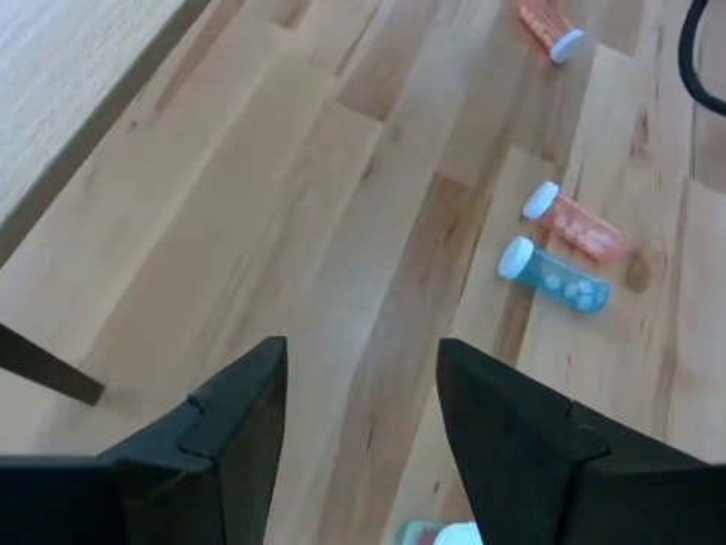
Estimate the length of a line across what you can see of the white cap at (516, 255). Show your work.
Actual size ≈ 2.5 cm
Edge pixels: (504, 276), (526, 240)
Apparent size = √((526 - 504)² + (276 - 240)²) = 42 px
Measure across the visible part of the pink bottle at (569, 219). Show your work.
Actual size ≈ 7.2 cm
Edge pixels: (532, 194), (620, 253)
Apparent size = √((620 - 532)² + (253 - 194)²) = 106 px
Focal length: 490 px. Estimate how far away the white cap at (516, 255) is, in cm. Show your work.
Depth = focal length × actual size / apparent size = 490 × 2.5 / 42 = 29.2 cm
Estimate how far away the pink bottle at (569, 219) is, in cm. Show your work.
Depth = focal length × actual size / apparent size = 490 × 7.2 / 106 = 33.3 cm
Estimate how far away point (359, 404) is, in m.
0.266
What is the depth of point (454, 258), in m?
0.308
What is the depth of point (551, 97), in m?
0.372
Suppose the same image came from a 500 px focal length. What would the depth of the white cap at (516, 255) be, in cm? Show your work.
Depth = focal length × actual size / apparent size = 500 × 2.5 / 42 = 29.8 cm
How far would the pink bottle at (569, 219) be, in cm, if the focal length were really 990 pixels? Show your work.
Depth = focal length × actual size / apparent size = 990 × 7.2 / 106 = 67.2 cm
